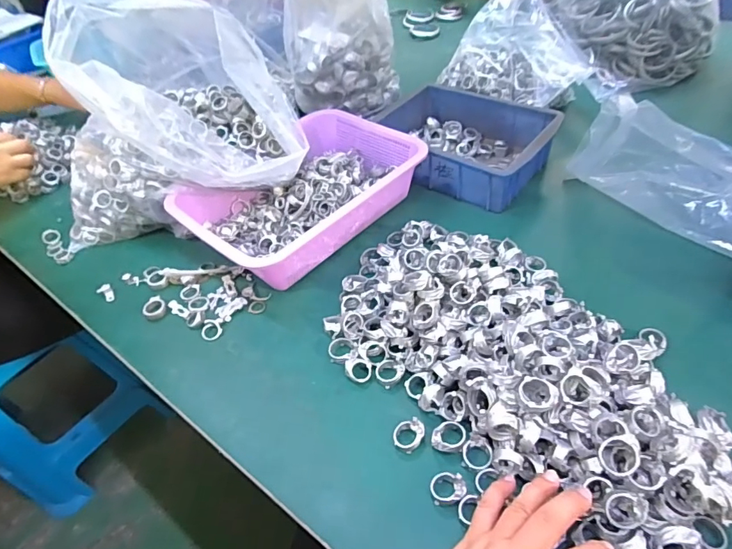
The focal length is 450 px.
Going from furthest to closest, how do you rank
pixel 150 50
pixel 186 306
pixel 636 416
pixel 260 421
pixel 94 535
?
pixel 94 535, pixel 150 50, pixel 186 306, pixel 260 421, pixel 636 416

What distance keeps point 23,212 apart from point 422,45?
85.1 cm

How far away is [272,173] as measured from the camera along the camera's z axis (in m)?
0.551

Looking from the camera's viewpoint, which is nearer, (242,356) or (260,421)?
(260,421)

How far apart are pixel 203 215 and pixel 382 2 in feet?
1.532

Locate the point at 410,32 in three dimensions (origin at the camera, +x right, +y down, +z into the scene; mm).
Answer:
(106, -571, 1061)

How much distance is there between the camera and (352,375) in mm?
444

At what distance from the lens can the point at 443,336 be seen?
1.445ft

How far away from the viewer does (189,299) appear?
0.551 meters

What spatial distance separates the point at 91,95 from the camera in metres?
0.507

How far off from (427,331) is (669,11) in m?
0.708

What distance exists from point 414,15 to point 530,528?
1.142 m

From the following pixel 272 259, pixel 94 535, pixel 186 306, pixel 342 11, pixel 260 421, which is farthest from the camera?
pixel 94 535

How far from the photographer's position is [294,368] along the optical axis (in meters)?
0.473

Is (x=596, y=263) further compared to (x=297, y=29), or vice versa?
(x=297, y=29)

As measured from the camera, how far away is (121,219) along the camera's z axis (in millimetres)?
626

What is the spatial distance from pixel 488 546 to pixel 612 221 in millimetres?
435

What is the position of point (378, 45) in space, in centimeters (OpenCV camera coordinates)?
(2.0, -35.8, 70.3)

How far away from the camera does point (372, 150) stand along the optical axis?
66.2 cm

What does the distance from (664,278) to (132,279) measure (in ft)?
2.076

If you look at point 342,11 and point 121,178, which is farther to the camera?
point 342,11

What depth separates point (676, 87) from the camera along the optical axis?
2.475ft

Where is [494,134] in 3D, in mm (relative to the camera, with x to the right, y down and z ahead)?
(203, -220, 702)
